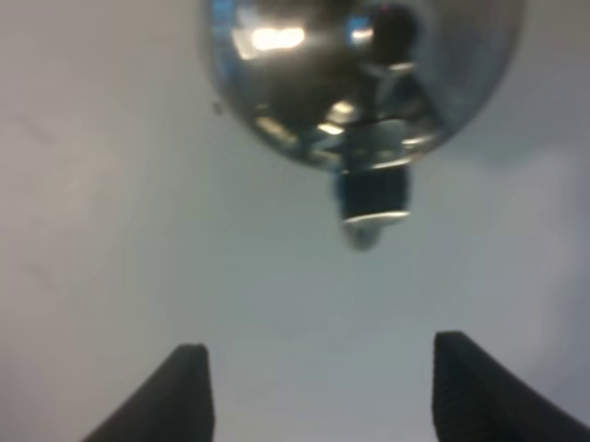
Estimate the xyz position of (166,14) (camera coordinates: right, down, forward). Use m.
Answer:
(-0.052, -0.082, 0.225)

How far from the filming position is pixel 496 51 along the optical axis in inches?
9.08

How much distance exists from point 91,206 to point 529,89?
19.5 cm

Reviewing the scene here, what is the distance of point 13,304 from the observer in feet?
0.862

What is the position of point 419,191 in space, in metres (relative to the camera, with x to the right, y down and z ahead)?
(0.055, -0.013, 0.253)

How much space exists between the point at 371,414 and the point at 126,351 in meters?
0.127

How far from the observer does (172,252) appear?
0.841 feet

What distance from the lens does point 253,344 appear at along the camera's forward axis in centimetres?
27.4

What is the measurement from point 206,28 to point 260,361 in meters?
0.157

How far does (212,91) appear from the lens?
0.770 feet

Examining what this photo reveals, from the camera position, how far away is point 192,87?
23.4 centimetres

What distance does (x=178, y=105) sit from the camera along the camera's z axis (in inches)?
9.31

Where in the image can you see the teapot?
[359,75]

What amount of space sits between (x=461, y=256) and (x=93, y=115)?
0.176m

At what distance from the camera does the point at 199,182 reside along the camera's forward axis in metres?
0.247
